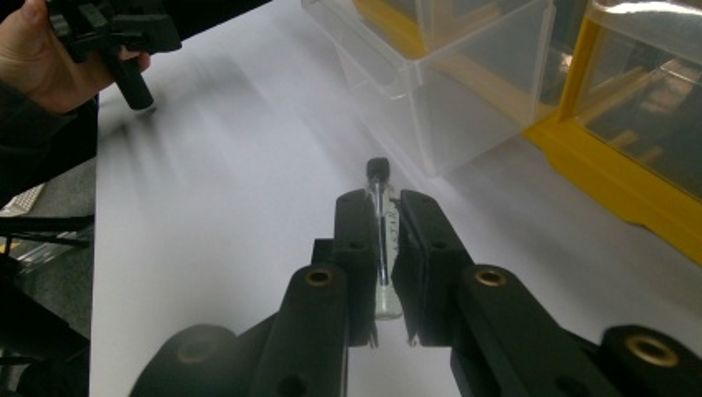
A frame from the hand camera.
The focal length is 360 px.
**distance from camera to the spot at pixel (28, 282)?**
Approximately 51.1 in.

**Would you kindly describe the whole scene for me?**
A black gripper holds a small, clear, vial-like item with a dark top over a white table. Clear plastic bins, one with a yellow frame, stand toward the upper right. At the upper left, a person's hand holds a black device.

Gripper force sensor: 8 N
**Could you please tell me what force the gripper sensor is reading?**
8 N

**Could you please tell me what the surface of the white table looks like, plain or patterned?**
Plain, with soft shadows

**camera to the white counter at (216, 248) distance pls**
Depth: 9.7 in.

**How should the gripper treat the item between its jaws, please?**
Gently, with a light, steady grip

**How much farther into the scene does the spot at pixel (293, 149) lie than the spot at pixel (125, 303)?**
About 1.9 in further away.

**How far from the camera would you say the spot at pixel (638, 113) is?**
It's about 6.6 in away.

